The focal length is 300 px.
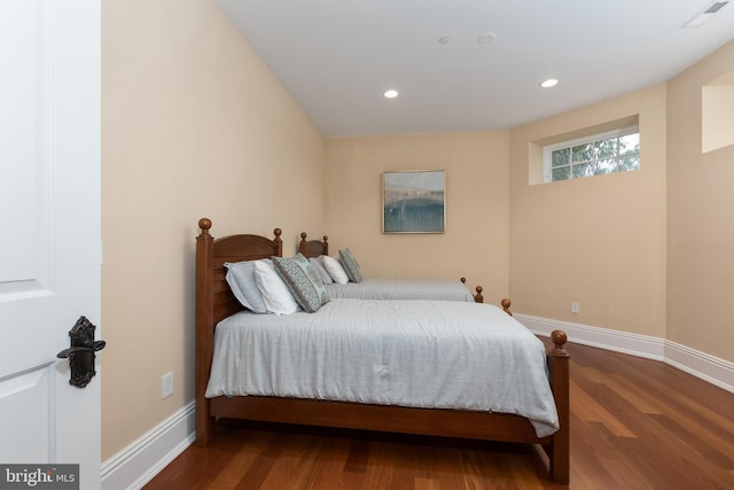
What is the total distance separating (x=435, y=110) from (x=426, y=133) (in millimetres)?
725

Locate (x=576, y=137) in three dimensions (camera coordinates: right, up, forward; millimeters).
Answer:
(2533, 1305, 3648)

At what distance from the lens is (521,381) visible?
143 centimetres

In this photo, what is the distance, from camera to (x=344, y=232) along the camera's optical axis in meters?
4.44

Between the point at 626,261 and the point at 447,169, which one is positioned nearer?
the point at 626,261

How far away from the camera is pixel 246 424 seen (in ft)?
6.19

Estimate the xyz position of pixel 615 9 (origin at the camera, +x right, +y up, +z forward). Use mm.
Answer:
(1644, 1557, 1996)

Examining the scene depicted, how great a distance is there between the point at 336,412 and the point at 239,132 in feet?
6.39

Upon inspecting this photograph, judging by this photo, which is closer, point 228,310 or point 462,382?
point 462,382

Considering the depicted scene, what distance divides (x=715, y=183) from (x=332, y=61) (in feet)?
11.0

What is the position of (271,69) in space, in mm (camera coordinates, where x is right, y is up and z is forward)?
(-845, 1548, 2660)

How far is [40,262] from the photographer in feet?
2.15

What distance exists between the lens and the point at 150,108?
1.45 m

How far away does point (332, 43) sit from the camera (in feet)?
7.59

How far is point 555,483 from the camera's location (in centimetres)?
142

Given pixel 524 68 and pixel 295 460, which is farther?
pixel 524 68

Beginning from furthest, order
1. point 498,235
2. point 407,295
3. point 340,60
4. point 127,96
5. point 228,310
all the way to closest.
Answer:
point 498,235, point 407,295, point 340,60, point 228,310, point 127,96

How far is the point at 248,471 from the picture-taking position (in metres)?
1.49

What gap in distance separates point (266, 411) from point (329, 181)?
3384mm

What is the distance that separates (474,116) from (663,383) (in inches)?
125

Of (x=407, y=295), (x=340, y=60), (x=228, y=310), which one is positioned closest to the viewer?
(x=228, y=310)

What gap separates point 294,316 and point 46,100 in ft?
4.46

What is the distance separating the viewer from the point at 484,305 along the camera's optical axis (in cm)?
212
